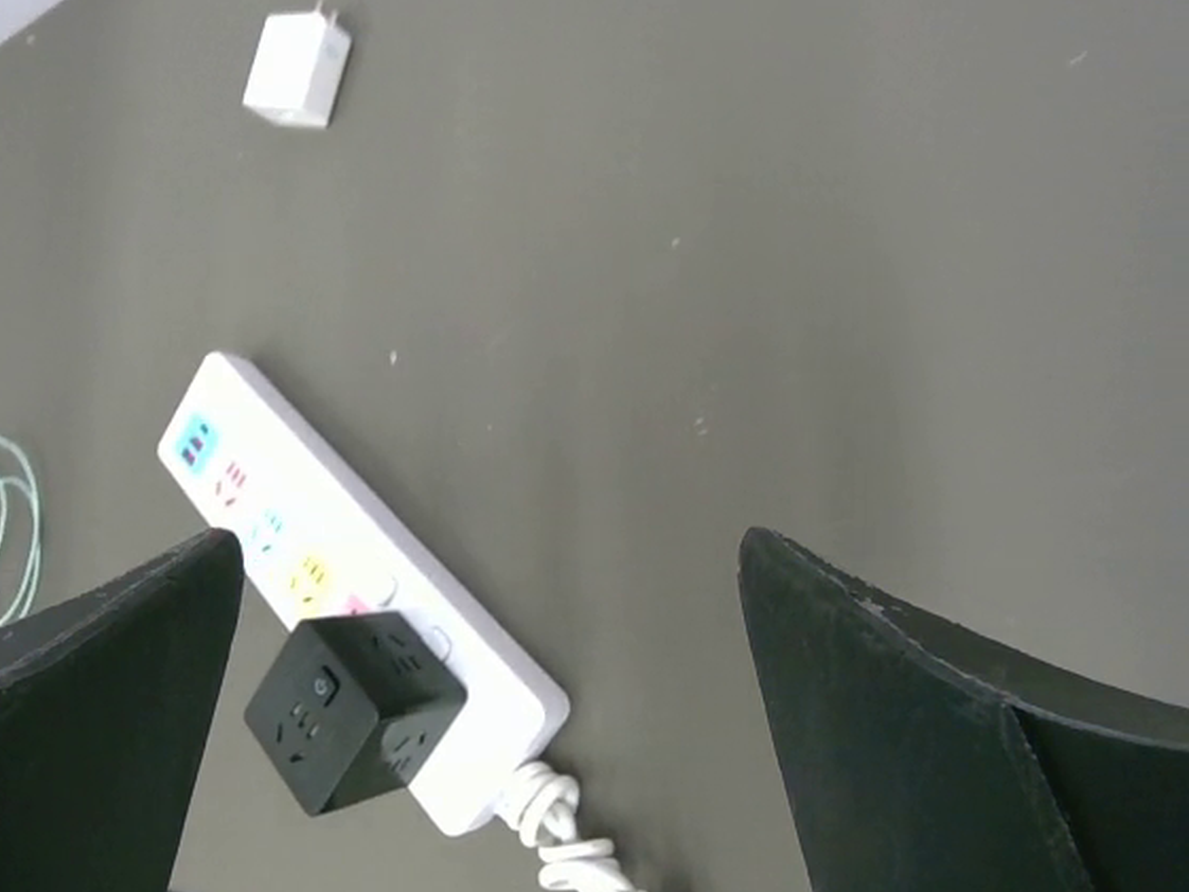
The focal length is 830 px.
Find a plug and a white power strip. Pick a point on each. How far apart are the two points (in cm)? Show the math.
Plug: pixel (352, 708), depth ~ 32.6 cm
White power strip: pixel (325, 545), depth ~ 42.6 cm
Difference across the image ~ 6.0 cm
Depth difference = 42.6 - 32.6 = 10.0 cm
Total distance = sqrt(difference across the image**2 + depth difference**2) = sqrt(6.0**2 + 10.0**2) = 11.7 cm
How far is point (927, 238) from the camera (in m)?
0.321
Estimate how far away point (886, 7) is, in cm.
34.2
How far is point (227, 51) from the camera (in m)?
0.589
